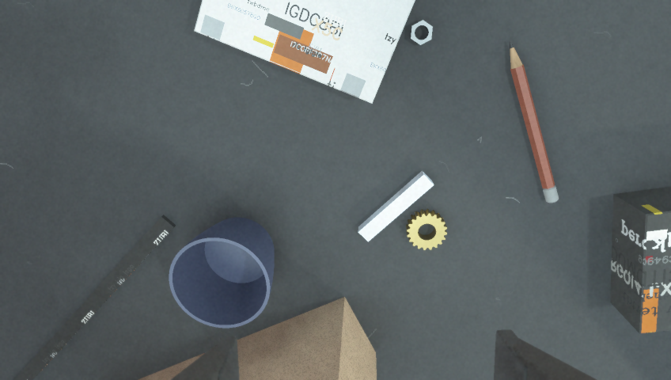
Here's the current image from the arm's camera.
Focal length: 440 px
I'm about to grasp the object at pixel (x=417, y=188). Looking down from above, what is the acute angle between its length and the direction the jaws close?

44 deg

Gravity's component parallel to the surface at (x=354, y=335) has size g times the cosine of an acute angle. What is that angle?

0 deg

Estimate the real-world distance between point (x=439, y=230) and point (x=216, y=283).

16.9 centimeters

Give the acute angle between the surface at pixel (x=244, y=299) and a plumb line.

8 deg

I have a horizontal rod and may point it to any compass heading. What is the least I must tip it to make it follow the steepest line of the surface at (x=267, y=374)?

90 deg

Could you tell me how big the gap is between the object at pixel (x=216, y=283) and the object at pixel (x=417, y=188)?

6.3 centimeters

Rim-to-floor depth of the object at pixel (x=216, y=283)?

4.5 centimeters

